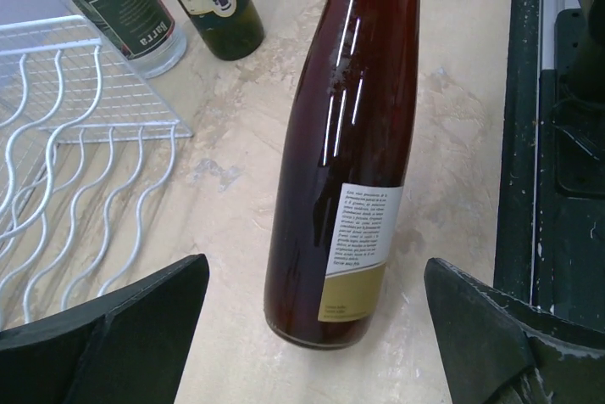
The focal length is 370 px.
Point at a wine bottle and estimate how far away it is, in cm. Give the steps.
Position in the image: (347, 146)
Edges: (282, 159), (403, 180)
Apparent size = sqrt((403 - 282)**2 + (180 - 159)**2) = 123 px
Real size ~ 6.6 cm
Distance from the camera = focal length * real size / apparent size = 370 * 6.6 / 123 = 19.9 cm
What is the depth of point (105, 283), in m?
0.334
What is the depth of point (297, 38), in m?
0.440
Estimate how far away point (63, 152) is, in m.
0.441
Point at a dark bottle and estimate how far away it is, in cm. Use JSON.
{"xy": [224, 19], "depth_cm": 40.1}
